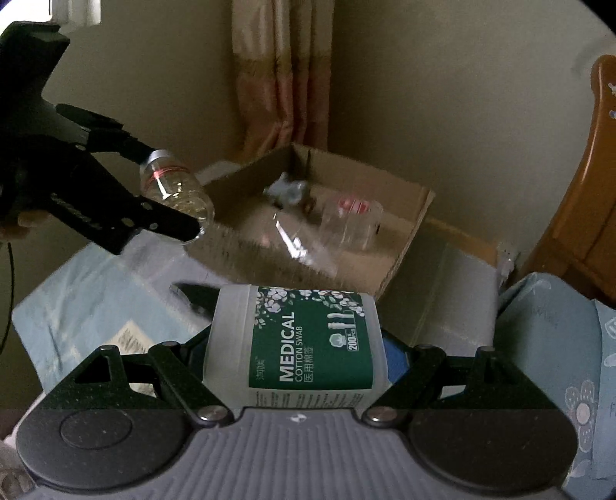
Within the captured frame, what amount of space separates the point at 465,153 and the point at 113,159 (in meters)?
0.92

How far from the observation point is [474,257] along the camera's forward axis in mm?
393

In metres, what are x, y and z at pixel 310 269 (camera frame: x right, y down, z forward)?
(0.009, 0.005, 0.244)

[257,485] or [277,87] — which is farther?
[277,87]

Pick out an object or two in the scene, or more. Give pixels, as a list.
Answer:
- white cotton swab tub (300,342)
- box (408,227)

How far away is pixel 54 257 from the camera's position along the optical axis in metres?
0.47

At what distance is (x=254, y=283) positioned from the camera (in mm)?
308

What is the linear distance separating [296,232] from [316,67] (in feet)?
1.70

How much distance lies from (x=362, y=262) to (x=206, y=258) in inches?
7.39

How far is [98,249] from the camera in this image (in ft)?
1.17

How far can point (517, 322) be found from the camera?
0.49 m

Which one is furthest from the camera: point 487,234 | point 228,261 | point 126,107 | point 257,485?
point 487,234

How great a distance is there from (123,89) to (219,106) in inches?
11.06

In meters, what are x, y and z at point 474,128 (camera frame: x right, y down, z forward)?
(0.493, -0.381, 0.626)

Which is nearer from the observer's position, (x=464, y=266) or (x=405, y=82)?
(x=464, y=266)

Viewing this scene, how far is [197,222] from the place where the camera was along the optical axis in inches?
7.25

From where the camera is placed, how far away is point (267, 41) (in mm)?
495

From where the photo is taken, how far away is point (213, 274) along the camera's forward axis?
1.117ft
